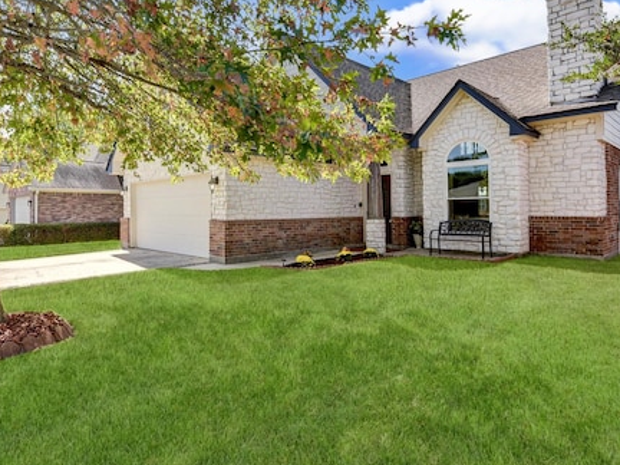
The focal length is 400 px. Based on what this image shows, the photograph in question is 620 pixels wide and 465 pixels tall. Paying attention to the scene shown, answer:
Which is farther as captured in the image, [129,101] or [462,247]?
[462,247]

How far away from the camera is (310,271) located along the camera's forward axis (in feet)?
29.3

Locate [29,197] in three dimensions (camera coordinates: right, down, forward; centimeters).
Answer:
(-1490, -189, 2042)

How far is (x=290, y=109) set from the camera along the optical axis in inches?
136

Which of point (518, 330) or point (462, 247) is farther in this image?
point (462, 247)

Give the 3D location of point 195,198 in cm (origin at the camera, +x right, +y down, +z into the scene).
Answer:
(-347, -105, 1193)

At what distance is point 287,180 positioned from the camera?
11917 mm

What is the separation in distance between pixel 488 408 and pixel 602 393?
980 mm

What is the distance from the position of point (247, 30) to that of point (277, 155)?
1.96m

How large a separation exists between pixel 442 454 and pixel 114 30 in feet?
11.6

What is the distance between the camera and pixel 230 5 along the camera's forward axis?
4.15 meters

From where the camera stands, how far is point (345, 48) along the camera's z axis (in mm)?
3371

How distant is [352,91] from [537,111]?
9.17 m

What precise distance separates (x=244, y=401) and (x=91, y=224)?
18440 millimetres

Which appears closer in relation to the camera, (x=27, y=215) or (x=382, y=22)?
(x=382, y=22)

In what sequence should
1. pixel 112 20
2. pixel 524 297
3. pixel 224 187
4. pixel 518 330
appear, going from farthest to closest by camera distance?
pixel 224 187 > pixel 524 297 > pixel 518 330 > pixel 112 20

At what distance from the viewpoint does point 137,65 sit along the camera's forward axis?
5025 millimetres

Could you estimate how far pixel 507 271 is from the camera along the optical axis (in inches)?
330

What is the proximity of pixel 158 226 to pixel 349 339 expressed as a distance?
1090 cm

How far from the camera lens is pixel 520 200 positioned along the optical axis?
10.4 meters

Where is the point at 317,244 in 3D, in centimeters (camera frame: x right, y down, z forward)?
(22, 35, 1288)

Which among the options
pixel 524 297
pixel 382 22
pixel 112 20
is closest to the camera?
pixel 112 20

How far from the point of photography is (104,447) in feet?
8.76
